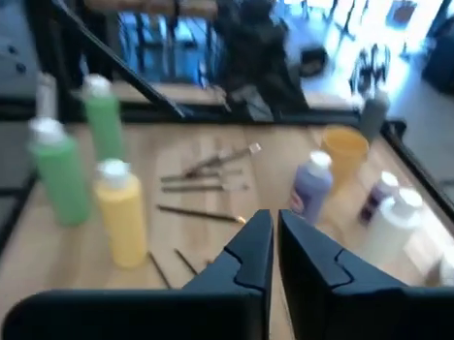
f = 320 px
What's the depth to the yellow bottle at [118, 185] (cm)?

Around 34.4 centimetres

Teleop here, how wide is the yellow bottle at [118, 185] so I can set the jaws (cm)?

Around 4.5 centimetres

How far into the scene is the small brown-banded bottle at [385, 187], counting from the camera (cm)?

Around 49.4 centimetres

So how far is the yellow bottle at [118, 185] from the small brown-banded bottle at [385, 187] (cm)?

Around 38.5 centimetres

